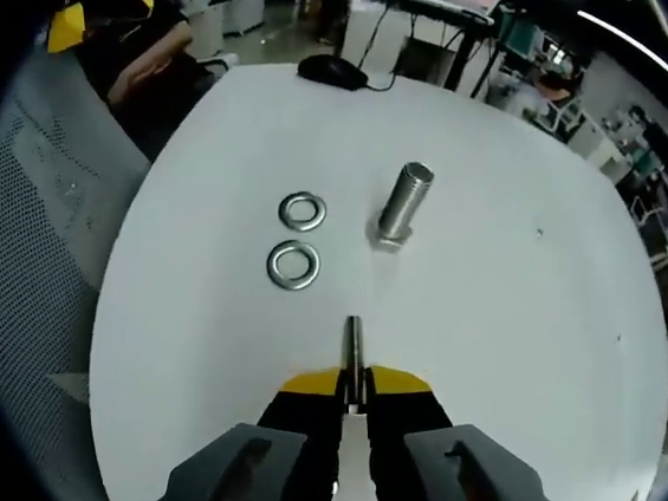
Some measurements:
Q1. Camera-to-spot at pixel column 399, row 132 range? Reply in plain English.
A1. Maybe 26.1 centimeters.

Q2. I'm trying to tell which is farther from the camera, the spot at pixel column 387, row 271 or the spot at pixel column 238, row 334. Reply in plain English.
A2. Looks like the spot at pixel column 387, row 271.

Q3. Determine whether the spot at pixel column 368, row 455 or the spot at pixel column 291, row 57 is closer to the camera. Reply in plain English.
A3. That's the spot at pixel column 368, row 455.

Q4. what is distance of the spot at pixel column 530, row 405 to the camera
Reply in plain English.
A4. The depth is 12.6 centimeters.

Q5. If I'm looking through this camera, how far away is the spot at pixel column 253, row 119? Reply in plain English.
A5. Looks like 24.7 centimeters.

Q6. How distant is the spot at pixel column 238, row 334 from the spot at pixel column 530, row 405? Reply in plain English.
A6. It's about 23.3 centimeters.

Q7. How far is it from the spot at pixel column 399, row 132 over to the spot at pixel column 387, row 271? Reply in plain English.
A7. They're about 18.0 centimeters apart.

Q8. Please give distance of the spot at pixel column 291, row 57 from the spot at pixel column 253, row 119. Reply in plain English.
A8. roughly 273.2 centimeters

